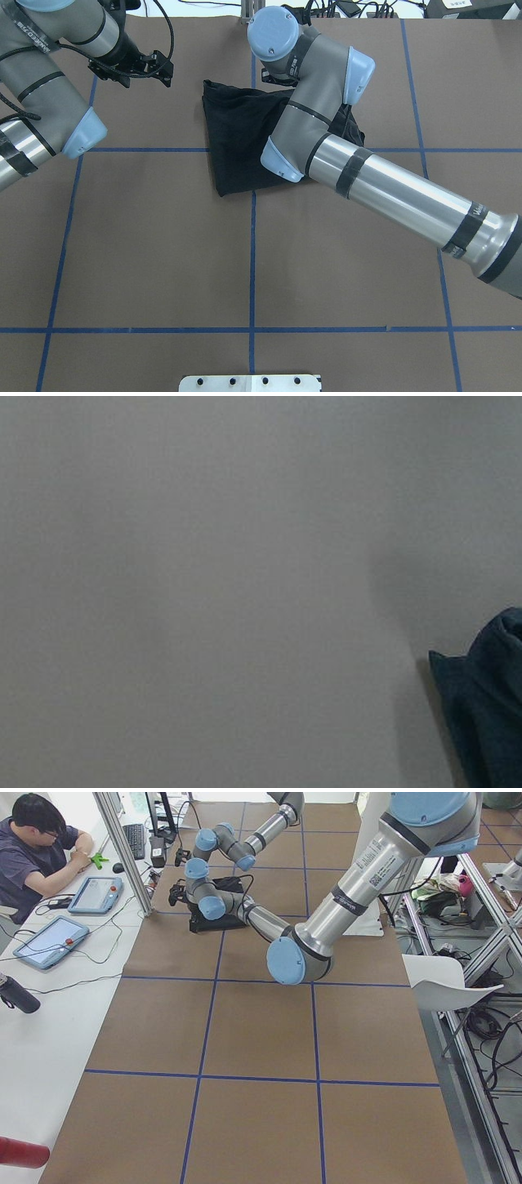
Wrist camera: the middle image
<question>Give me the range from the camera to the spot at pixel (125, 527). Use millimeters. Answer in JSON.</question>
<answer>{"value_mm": 289}</answer>
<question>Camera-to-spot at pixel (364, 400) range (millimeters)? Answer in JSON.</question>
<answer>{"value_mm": 316}</answer>
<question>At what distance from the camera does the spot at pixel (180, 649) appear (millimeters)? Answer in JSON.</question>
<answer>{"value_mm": 285}</answer>
